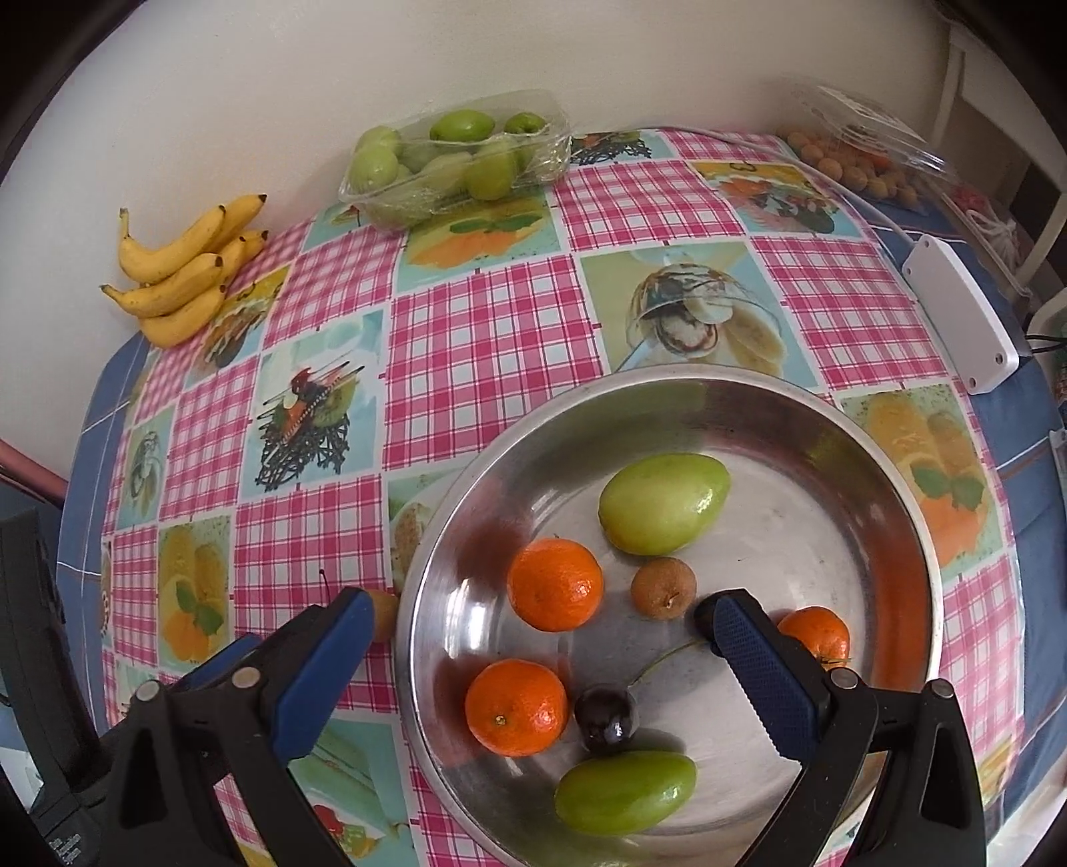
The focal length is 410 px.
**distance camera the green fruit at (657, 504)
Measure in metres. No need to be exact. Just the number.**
0.15

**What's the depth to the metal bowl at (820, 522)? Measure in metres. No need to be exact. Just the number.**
0.16

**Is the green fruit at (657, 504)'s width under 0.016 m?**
no

